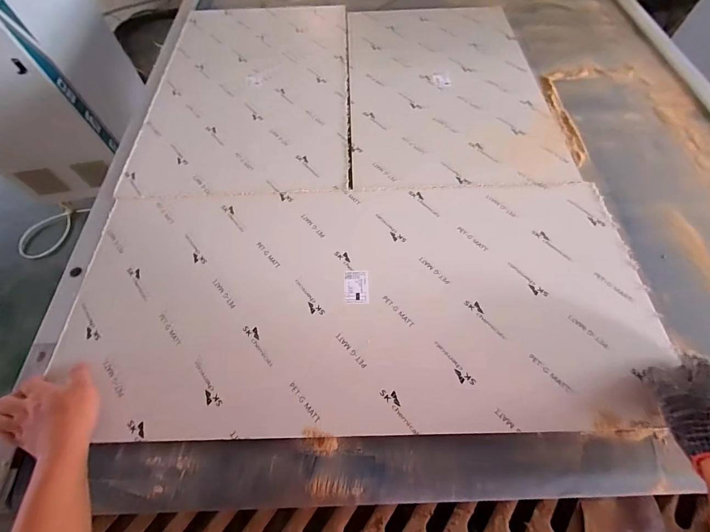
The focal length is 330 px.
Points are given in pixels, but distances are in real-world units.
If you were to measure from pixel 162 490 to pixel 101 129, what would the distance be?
1808 millimetres

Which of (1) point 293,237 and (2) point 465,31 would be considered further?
(2) point 465,31

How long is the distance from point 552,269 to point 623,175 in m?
0.334

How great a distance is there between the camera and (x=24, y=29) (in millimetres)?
1251

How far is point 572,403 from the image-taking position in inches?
18.12

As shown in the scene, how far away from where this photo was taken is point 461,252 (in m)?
0.580

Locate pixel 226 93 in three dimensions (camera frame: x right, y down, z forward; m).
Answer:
(-0.325, -0.436, 0.825)

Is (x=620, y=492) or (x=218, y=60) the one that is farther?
(x=218, y=60)

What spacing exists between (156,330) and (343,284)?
0.312 metres

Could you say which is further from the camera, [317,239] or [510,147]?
[510,147]

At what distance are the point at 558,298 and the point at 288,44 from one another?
3.096ft

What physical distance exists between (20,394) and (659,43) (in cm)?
161.6

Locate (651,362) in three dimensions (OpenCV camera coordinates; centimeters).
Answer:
(43.7, 14.2, 48.1)

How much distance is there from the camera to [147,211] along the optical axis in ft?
2.127

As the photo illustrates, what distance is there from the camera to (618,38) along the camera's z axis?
941mm

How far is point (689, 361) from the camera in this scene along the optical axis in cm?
45.7

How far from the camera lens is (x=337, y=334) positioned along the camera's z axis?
0.516 meters

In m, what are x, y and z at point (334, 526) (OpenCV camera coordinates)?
(-0.032, 0.422, 0.529)

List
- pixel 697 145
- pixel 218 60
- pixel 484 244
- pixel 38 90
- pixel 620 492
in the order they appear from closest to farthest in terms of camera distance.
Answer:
1. pixel 620 492
2. pixel 484 244
3. pixel 697 145
4. pixel 218 60
5. pixel 38 90

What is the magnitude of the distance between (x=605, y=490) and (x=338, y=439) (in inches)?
14.10

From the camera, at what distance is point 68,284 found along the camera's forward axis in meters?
0.580

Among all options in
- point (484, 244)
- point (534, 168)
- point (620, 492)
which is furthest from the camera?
point (534, 168)

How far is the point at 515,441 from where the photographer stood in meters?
0.445
